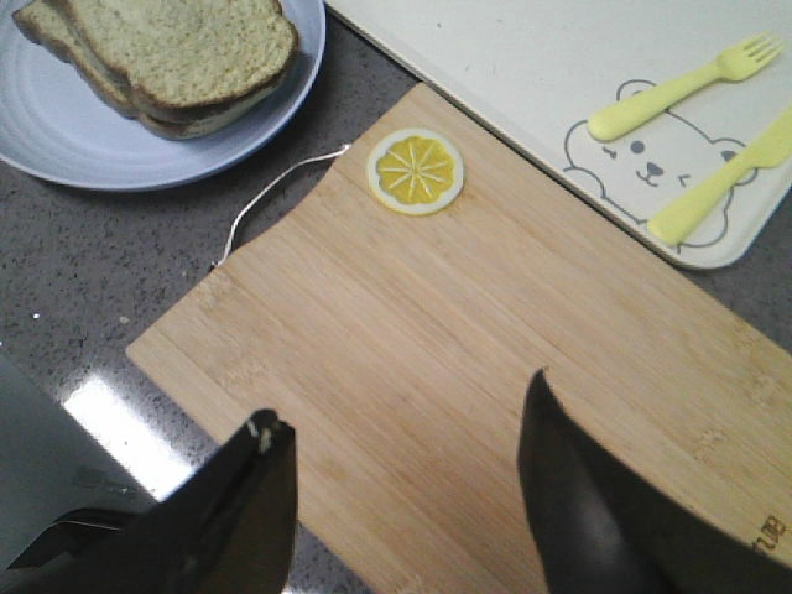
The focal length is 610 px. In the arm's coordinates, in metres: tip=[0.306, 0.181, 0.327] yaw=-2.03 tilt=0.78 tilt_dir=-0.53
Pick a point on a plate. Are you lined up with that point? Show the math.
Plate: pixel (62, 135)
Spot straight below the gripper: (377, 512)
Gap right in the picture ≈ -0.190 m
Gap up in the picture ≈ 0.216 m
Picture right, in the arm's axes = (cos(yaw), sin(yaw)) = (cos(-2.03), sin(-2.03)) = (-0.443, -0.896)
Picture up, in the arm's axes = (-sin(yaw), cos(yaw)) = (0.896, -0.443)
Move = gap right × picture right + gap up × picture up = -0.190 × (-0.443, -0.896) + 0.216 × (0.896, -0.443) = (0.278, 0.075) m
New position = tip + move = (0.306, 0.181) + (0.278, 0.075) = (0.584, 0.256) m
Length of the move = √(0.278² + 0.075²) = 0.288 m
Lined up (within 0.02 m)? 0.288 ≥ 0.02, so no
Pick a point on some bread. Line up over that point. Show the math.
Bread: pixel (171, 62)
Spot straight below the gripper: (377, 512)
Gap right in the picture ≈ -0.113 m
Gap up in the picture ≈ 0.229 m
Picture right, in the arm's axes = (cos(yaw), sin(yaw)) = (cos(-2.03), sin(-2.03)) = (-0.443, -0.896)
Picture up, in the arm's axes = (-sin(yaw), cos(yaw)) = (0.896, -0.443)
Move = gap right × picture right + gap up × picture up = -0.113 × (-0.443, -0.896) + 0.229 × (0.896, -0.443) = (0.255, 0.000) m
New position = tip + move = (0.306, 0.181) + (0.255, 0.000) = (0.561, 0.181) m
Length of the move = √(0.255² + 0.000²) = 0.255 m
Lined up before moving (within 0.02 m)? 0.255 ≥ 0.02, so no
